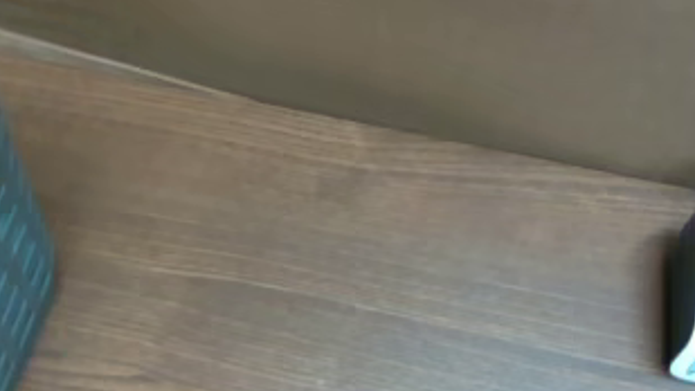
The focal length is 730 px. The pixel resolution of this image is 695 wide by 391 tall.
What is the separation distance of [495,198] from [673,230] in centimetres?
13.9

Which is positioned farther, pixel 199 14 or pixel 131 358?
pixel 199 14

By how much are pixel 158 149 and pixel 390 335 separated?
0.825 ft

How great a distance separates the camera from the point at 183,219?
582 millimetres

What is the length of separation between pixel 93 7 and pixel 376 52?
249 mm

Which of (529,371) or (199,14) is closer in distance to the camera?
(529,371)

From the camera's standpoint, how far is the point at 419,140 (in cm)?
63.1

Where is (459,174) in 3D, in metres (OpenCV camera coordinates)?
(0.091, -0.016, 0.615)

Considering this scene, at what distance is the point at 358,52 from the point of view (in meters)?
0.58

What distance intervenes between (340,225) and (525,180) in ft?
0.51

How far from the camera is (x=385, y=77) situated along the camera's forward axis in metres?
0.60

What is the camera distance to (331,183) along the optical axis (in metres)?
0.60

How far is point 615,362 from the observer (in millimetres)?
534

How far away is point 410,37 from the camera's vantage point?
55.8 cm

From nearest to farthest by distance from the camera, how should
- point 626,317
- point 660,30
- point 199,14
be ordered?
point 660,30 < point 626,317 < point 199,14

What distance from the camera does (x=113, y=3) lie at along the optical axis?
613 mm

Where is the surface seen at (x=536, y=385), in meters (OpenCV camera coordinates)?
(0.134, 0.136, 0.523)

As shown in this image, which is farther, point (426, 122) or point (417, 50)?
point (426, 122)

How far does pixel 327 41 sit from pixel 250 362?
255 millimetres

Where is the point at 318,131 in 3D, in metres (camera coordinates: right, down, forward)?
(-0.026, -0.054, 0.632)

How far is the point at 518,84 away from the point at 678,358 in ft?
0.74

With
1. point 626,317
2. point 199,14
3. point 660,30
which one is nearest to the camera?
point 660,30

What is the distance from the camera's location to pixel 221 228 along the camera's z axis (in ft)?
1.90
